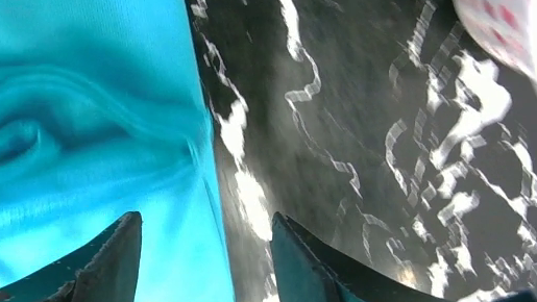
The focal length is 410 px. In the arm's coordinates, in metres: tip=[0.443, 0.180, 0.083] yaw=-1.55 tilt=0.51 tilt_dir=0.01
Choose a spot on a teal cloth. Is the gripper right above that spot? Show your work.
Teal cloth: pixel (40, 112)
Going straight down, the gripper lands at: (205, 176)
Offset right in the picture: about -0.067 m
Offset up in the picture: about 0.034 m
Picture right, in the arm's axes = (cos(yaw), sin(yaw)) = (cos(-1.55), sin(-1.55)) = (0.021, -1.000)
Picture up, in the arm's axes = (-sin(yaw), cos(yaw)) = (1.000, 0.021)
Move = offset right * picture right + offset up * picture up = -0.067 * (0.021, -1.000) + 0.034 * (1.000, 0.021) = (0.033, 0.068) m
Goal = tip + move = (0.443, 0.180) + (0.033, 0.068) = (0.476, 0.248) m
Length of the move = sqrt(0.033^2 + 0.068^2) = 0.076 m
Lined up (within 0.02 m)? 0.076 >= 0.02, so no
